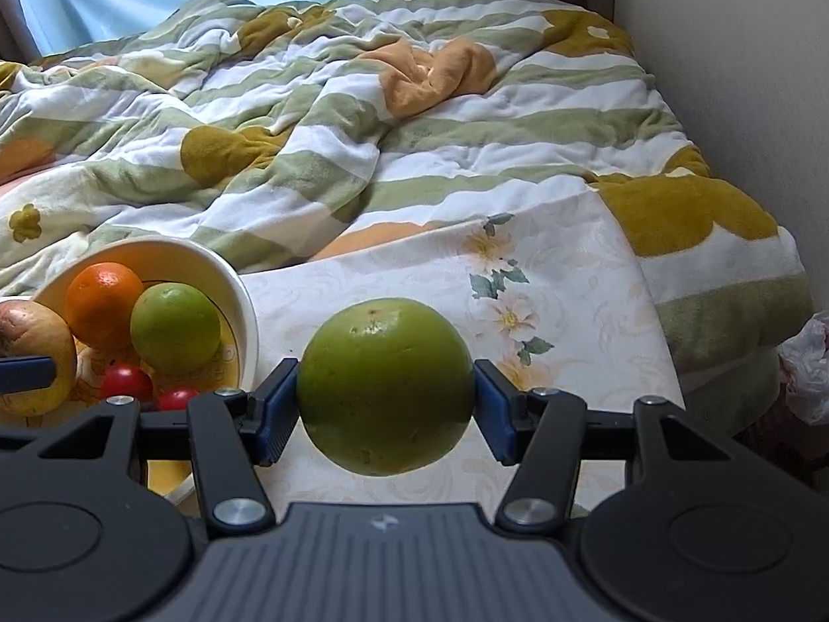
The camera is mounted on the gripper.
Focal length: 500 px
To move the smaller smooth green fruit at <175, 330> onto the spot of the round green fruit at <385, 389> by the shortest path, which way does it go in the image, right or left? Answer: right
If a torch held at the camera lights two identical objects, which ends up lit more weakly, the smaller smooth green fruit at <175, 330> or the round green fruit at <385, 389>? Answer: the smaller smooth green fruit
Looking through the camera, which side of the round green fruit at <385, 389> does the smaller smooth green fruit at <175, 330> sit on, left or right? Answer: left
If I poke the small red tomato at <131, 381> on its left side, will it slide toward the centre of the photo? Answer: yes
